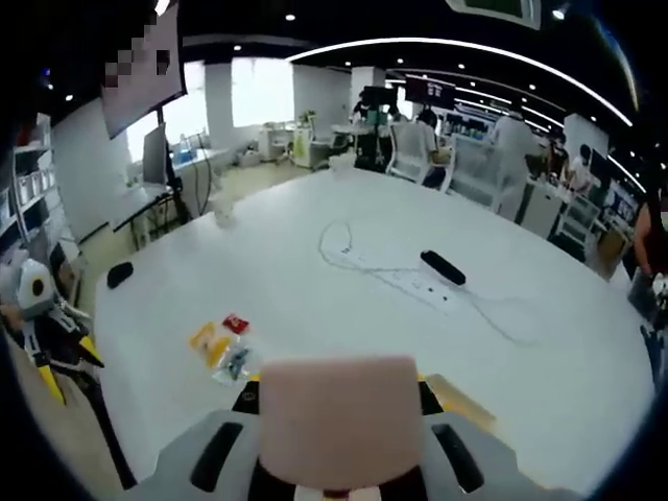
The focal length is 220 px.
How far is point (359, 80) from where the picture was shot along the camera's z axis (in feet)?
15.13

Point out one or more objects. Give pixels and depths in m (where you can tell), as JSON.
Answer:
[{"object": "container", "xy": [459, 403], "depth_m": 0.199}, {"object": "pale pink block", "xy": [338, 423]}, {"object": "small packets", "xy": [221, 349], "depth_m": 0.264}]

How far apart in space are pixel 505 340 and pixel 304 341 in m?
0.34

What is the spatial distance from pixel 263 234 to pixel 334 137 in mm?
3299

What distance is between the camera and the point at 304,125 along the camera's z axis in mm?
3427

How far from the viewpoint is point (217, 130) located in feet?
11.82

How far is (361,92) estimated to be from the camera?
3123 millimetres

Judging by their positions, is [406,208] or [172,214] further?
[172,214]

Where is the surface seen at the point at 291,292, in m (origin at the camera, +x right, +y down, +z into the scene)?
(-0.081, 0.061, 0.384)

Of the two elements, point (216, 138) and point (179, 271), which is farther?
point (216, 138)

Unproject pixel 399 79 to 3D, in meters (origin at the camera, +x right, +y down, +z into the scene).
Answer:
(1.822, -5.273, 4.770)

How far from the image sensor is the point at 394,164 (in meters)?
1.98

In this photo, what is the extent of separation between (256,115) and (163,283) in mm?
5146

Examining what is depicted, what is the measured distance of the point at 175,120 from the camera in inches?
110.51

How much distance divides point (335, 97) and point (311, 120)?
9.728 ft

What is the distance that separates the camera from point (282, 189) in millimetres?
799

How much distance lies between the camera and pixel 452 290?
1.274 ft

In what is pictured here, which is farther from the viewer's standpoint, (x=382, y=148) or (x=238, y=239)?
(x=382, y=148)
